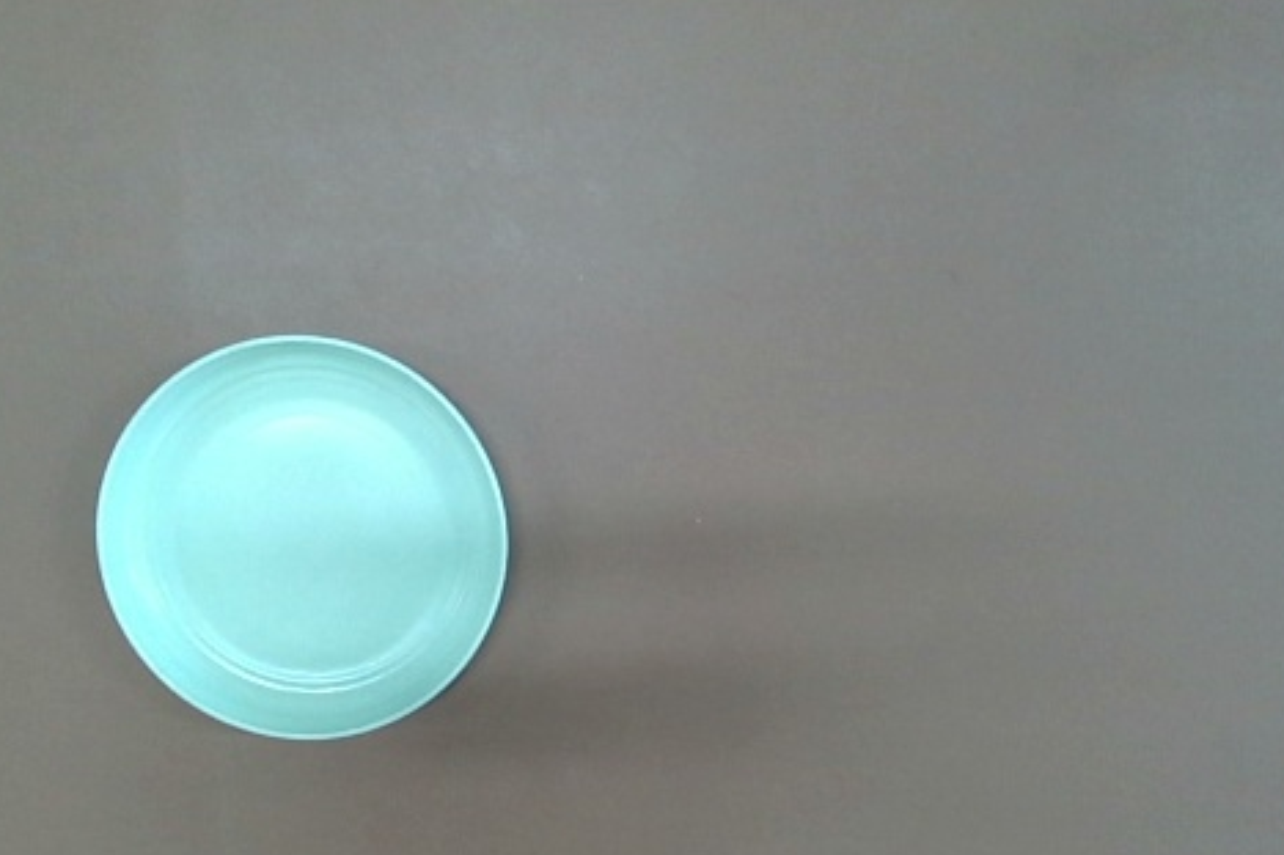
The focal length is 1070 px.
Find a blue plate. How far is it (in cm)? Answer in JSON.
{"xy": [303, 518], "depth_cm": 53.3}
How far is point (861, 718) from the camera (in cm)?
55.0
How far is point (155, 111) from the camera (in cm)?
49.9
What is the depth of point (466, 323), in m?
0.517
